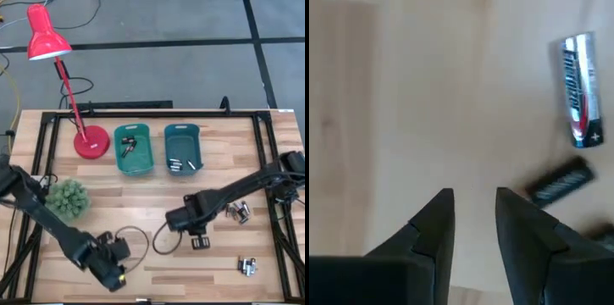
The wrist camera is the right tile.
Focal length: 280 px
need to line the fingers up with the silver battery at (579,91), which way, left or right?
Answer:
right
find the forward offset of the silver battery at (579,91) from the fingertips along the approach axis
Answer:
32 mm
